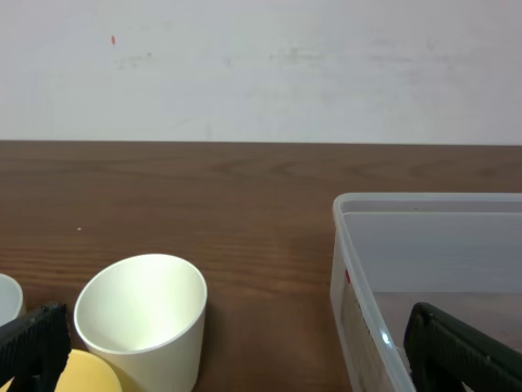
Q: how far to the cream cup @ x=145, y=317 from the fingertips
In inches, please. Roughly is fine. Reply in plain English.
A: Distance from the claw tips to the cream cup @ x=145, y=317 is estimated at 7 in.
